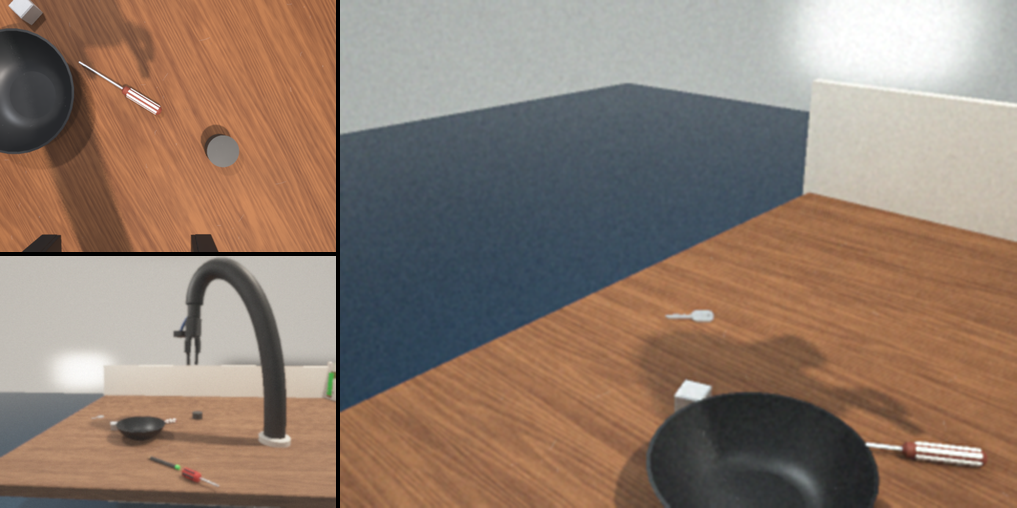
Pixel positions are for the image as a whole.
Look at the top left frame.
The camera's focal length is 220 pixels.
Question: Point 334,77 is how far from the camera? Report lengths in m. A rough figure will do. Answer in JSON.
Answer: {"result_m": 0.32}

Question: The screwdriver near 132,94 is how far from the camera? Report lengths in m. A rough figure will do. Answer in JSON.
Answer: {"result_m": 0.32}

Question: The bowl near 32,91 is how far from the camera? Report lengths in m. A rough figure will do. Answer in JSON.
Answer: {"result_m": 0.33}

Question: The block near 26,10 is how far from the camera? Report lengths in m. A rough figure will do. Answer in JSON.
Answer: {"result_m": 0.31}

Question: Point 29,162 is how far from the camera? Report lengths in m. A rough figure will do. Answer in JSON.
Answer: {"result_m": 0.34}

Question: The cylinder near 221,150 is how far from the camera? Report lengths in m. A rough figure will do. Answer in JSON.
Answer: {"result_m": 0.30}

